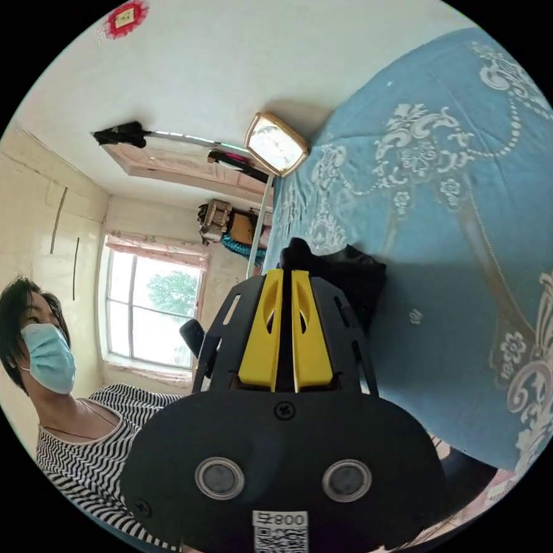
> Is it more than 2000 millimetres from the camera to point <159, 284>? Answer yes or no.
Yes
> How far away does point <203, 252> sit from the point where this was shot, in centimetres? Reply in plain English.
Point <203, 252> is at a depth of 321.6 centimetres.
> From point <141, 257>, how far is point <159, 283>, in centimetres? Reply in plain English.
The estimated distance from point <159, 283> to point <141, 257> is 65.8 centimetres.
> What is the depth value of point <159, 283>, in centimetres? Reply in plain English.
From the viewpoint of this photo, point <159, 283> is 323.6 centimetres away.
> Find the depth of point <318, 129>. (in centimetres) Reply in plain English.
In this image, the depth of point <318, 129> is roughly 75.6 centimetres.
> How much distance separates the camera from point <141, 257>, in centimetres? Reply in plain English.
Looking through the camera, point <141, 257> is about 304.9 centimetres away.
